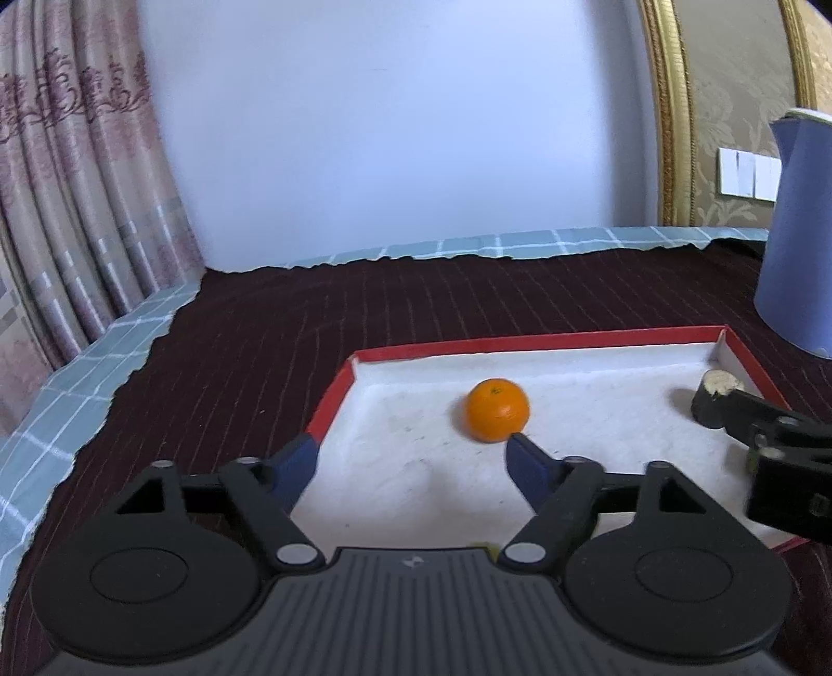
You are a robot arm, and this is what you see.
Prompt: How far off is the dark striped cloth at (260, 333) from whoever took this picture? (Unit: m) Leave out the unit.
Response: 0.438

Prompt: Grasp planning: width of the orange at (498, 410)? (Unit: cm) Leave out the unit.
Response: 4.3

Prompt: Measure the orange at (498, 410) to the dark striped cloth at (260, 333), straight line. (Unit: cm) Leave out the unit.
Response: 31.5

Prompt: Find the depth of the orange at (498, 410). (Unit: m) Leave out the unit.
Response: 0.234

